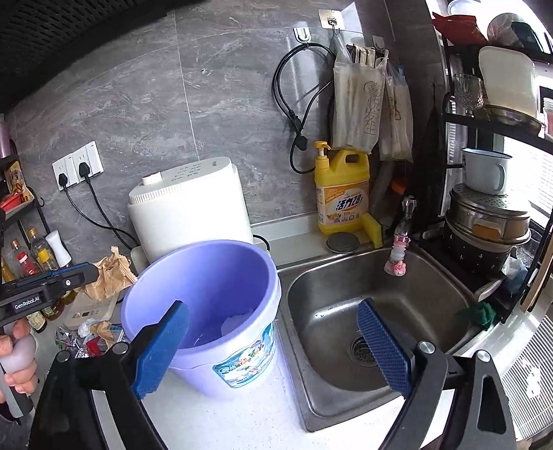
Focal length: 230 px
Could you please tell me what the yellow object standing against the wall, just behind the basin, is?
A yellow jug with a handle
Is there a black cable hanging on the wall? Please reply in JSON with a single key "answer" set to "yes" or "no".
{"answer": "yes"}
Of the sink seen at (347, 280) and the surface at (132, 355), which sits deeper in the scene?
The sink seen at (347, 280)
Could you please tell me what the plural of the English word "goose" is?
Geese
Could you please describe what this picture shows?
A kitchen counter against a grey tiled wall holds a purple bucket, a white appliance, a metal basin and various bottles, with a rack of cookware on the right and gripper jaws in the foreground.
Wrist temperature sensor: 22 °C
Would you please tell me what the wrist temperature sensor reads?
22 °C
